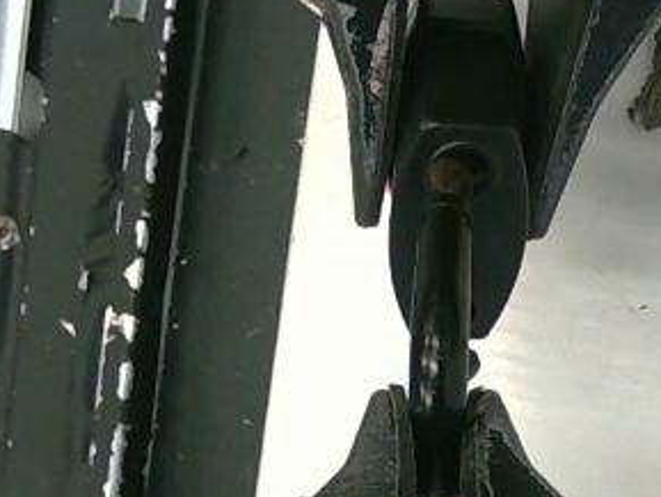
depth check: the point at (552,424) beyond the point at (129,404)? Yes or no?
No.
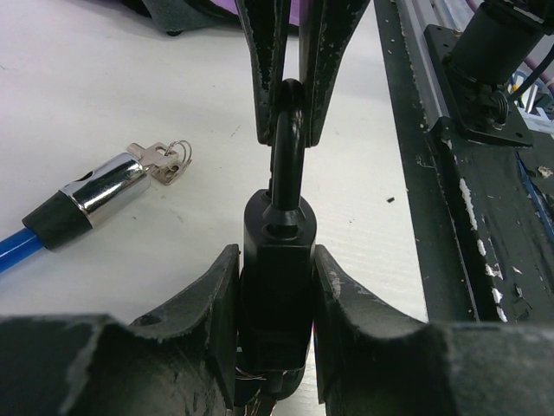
depth check: the point at (193,314) beyond the point at (248,165)? Yes or no?
No.
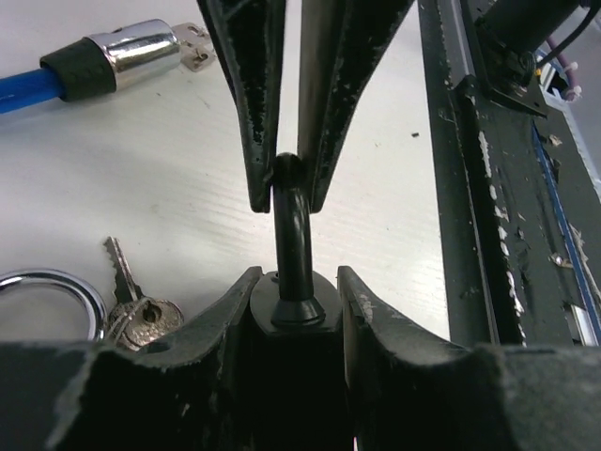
depth check: the point at (550,122) beyond the point at (66,271)? Yes or no?
Yes.
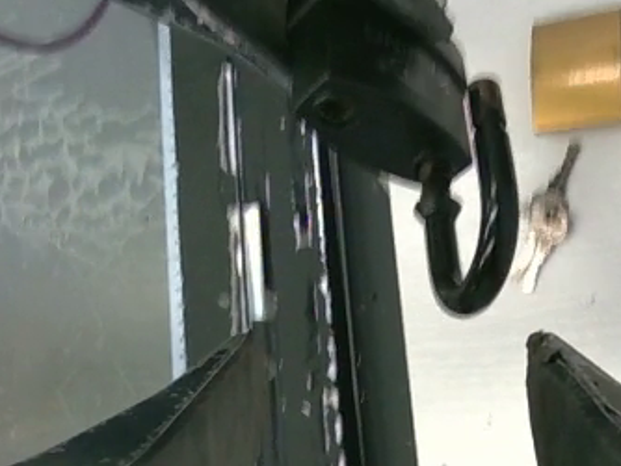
depth check: the point at (439,231) beyond the point at (237,463)? Yes or no?
Yes.
